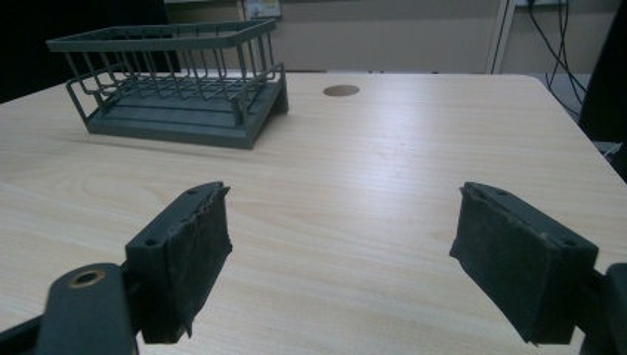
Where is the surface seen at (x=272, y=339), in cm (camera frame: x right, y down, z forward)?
(-2.2, 8.9, 17.5)

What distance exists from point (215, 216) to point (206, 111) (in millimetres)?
333

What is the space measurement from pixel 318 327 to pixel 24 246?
0.244 meters

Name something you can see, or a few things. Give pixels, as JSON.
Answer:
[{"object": "basket", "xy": [176, 82]}]

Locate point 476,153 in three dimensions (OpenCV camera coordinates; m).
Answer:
(0.163, -0.024, 0.318)

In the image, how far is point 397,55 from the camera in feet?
5.226

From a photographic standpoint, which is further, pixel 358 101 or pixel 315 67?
pixel 315 67

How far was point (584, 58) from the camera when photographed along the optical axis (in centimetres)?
140.5

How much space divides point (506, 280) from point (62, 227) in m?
0.320

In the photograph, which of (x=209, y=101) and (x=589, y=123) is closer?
(x=209, y=101)

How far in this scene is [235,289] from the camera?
0.204 metres

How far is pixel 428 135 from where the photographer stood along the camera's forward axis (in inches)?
14.04

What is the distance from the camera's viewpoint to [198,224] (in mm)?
78

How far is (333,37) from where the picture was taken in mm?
1634

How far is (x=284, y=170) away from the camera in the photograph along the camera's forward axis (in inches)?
12.44

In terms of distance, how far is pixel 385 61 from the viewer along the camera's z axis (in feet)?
5.327

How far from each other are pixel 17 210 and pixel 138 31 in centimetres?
25.3

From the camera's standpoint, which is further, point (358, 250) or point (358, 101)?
point (358, 101)
